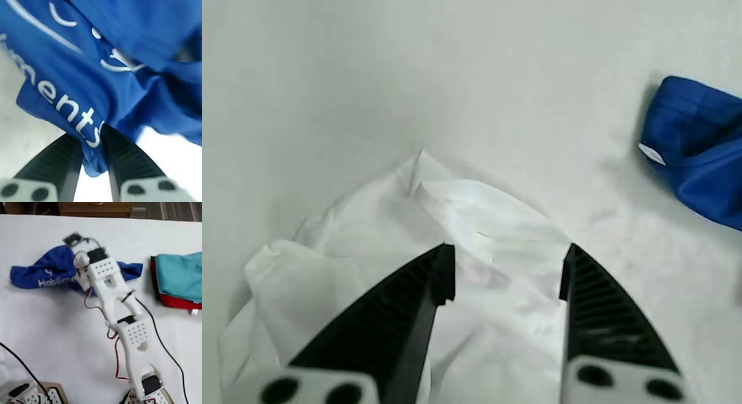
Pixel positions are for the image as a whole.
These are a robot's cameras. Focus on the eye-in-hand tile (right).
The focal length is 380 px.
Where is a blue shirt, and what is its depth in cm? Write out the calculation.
Location: (704, 143)
Edges: (689, 79), (689, 209)
Apparent size = 209 - 79 = 130 px
True size ≈ 7.6 cm
Depth = focal length · true size / apparent size = 380 · 7.6 / 130 = 22.2 cm
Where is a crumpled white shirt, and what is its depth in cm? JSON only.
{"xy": [481, 219], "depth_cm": 24.4}
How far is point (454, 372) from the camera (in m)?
0.238
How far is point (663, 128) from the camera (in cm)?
22.6
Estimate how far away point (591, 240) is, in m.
0.233
